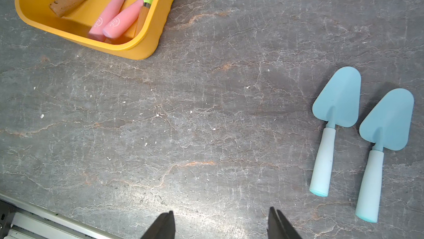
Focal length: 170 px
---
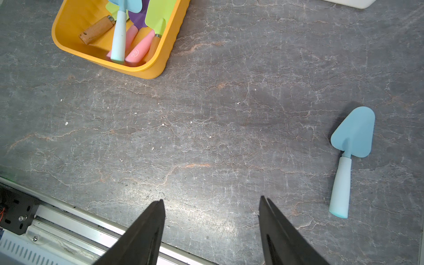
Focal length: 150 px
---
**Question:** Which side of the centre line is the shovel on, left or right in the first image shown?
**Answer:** right

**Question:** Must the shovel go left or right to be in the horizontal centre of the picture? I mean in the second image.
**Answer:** left

